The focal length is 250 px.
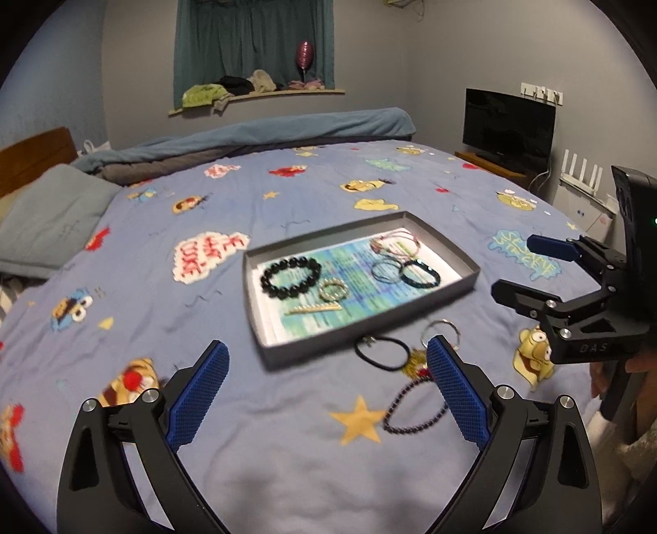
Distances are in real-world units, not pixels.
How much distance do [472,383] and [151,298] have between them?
417mm

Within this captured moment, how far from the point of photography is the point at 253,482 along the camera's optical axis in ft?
0.491

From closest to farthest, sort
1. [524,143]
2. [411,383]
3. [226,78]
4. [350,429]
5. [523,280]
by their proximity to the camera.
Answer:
1. [350,429]
2. [411,383]
3. [523,280]
4. [524,143]
5. [226,78]

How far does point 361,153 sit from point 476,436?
101.8 cm

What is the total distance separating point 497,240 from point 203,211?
2.212 feet

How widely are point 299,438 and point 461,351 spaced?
0.189 m

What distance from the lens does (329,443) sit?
0.184 meters

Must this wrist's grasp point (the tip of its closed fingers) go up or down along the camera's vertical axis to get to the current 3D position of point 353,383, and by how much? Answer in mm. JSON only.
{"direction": "down", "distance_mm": 75}

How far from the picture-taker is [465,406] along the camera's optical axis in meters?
0.069

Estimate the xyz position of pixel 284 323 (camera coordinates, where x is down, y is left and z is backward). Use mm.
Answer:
(63, 52, -296)

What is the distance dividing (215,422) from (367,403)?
0.146m

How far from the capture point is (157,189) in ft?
2.416

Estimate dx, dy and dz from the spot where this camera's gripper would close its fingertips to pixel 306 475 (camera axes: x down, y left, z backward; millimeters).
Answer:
(135, 18, -29)

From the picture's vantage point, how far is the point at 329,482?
155 millimetres

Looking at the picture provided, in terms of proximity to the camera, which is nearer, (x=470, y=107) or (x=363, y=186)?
(x=363, y=186)

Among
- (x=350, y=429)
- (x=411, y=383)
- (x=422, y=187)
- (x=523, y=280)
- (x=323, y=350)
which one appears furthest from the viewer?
(x=422, y=187)

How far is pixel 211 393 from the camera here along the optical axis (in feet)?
0.282

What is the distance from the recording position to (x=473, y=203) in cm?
55.1

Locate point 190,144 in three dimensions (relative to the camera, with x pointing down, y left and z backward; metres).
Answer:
(-0.579, 0.631, -0.930)

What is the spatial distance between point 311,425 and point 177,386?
16.4 centimetres

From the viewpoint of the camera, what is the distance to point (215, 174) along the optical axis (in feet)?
2.653

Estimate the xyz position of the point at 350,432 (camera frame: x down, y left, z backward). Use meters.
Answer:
(0.143, -0.020, -0.191)

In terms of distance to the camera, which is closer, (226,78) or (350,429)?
(350,429)

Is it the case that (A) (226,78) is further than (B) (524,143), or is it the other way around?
(A) (226,78)

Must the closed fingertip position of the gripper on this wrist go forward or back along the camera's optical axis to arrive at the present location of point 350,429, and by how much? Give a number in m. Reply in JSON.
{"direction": "forward", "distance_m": 0.063}

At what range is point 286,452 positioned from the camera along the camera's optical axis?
0.574 feet

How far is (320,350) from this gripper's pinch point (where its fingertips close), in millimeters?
138
